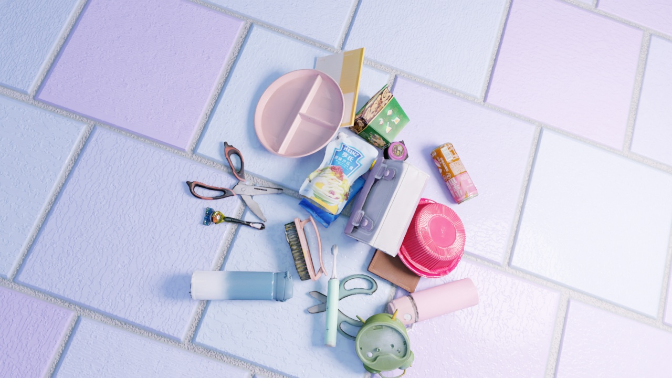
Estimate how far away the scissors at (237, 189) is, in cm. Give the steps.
Opposite edges: (224, 142), (280, 193)
True size parallel to the image plane: about 17.9 cm
Size in the image = sqrt((280 - 224)^2 + (193 - 142)^2) = 76 px
Focal length: about 480 px
Distance = focal length * true size / size in the image = 480 * 17.9 / 76 = 113.1 cm
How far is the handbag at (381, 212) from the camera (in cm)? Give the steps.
Opposite edges: (404, 161), (368, 245)
True size parallel to the image plane: about 20.5 cm
Size in the image = sqrt((404 - 368)^2 + (245 - 161)^2) = 91 px
Distance = focal length * true size / size in the image = 480 * 20.5 / 91 = 108.1 cm
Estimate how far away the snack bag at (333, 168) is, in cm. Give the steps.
Opposite edges: (363, 139), (318, 206)
True size parallel to the image plane: about 18.4 cm
Size in the image = sqrt((363 - 318)^2 + (206 - 139)^2) = 81 px
Distance = focal length * true size / size in the image = 480 * 18.4 / 81 = 109.0 cm
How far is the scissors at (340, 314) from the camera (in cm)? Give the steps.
Opposite edges: (367, 275), (342, 335)
True size parallel to the image plane: about 14.7 cm
Size in the image = sqrt((367 - 342)^2 + (335 - 275)^2) = 65 px
Distance = focal length * true size / size in the image = 480 * 14.7 / 65 = 108.6 cm
